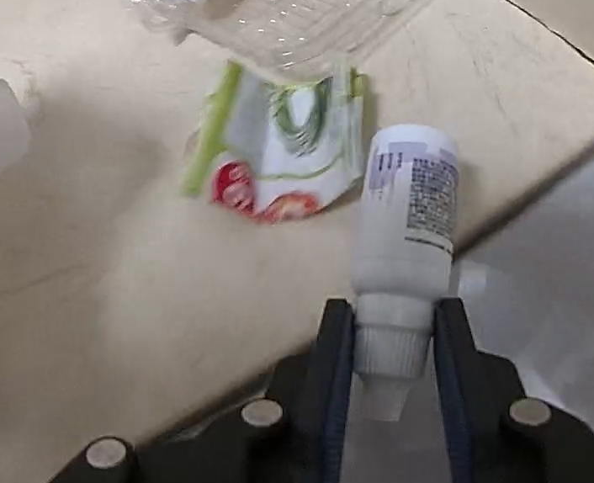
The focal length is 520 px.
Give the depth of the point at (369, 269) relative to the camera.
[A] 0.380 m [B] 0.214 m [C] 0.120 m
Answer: [C]
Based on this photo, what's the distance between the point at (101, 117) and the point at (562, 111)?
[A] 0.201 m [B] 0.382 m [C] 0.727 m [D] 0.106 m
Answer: [A]
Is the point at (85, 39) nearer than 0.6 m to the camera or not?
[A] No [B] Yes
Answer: [B]
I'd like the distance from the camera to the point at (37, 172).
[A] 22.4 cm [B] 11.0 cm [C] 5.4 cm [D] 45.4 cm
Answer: [A]
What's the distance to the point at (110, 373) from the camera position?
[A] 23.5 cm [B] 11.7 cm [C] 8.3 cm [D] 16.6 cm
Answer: [D]
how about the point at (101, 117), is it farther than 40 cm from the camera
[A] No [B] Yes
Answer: [A]
